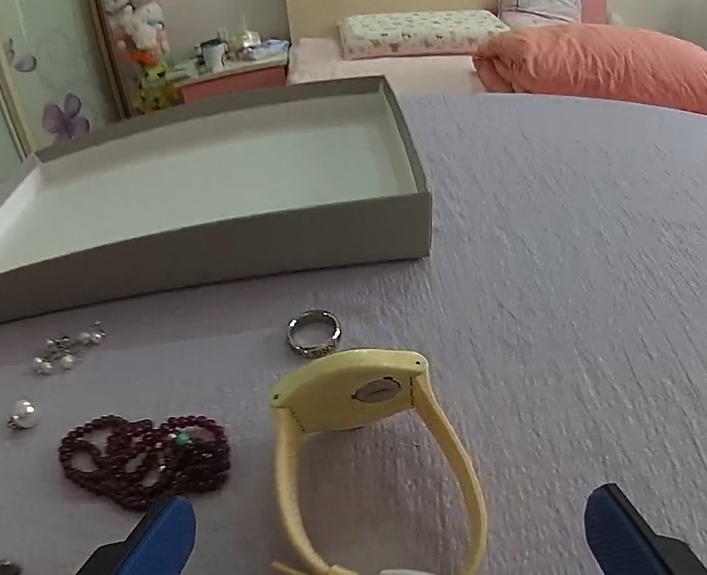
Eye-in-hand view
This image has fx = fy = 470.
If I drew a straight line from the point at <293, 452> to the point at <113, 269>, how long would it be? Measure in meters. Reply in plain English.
Close to 0.140 m.
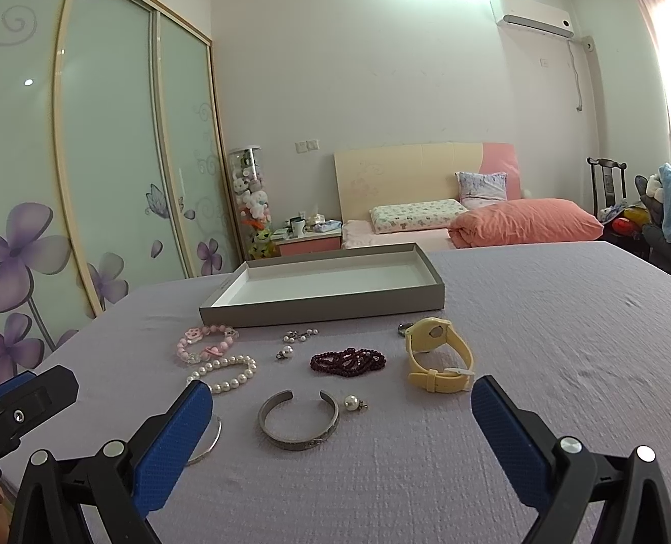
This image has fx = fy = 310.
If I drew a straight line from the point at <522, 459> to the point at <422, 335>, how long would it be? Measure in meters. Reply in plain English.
Close to 0.224 m.
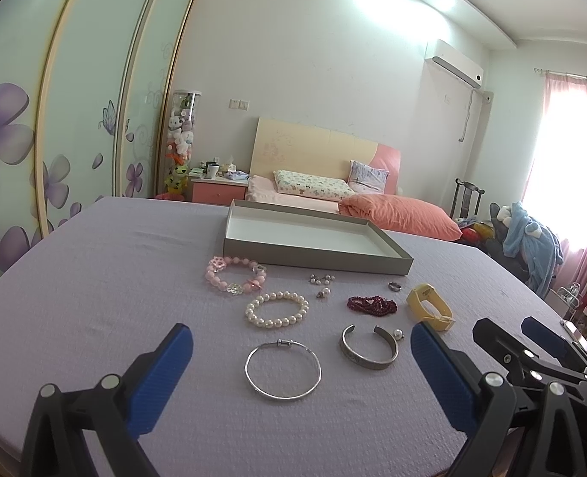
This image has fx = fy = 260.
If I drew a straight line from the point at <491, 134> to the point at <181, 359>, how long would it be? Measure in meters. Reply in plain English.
Close to 3.605 m.
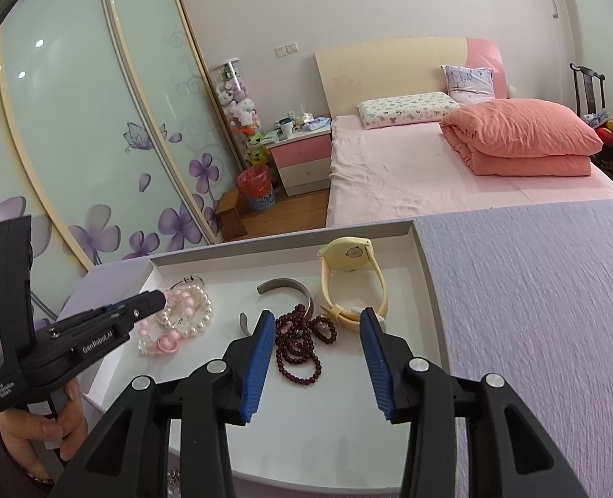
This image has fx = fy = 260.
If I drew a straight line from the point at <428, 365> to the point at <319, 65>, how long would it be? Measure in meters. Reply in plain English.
Close to 2.036 m.
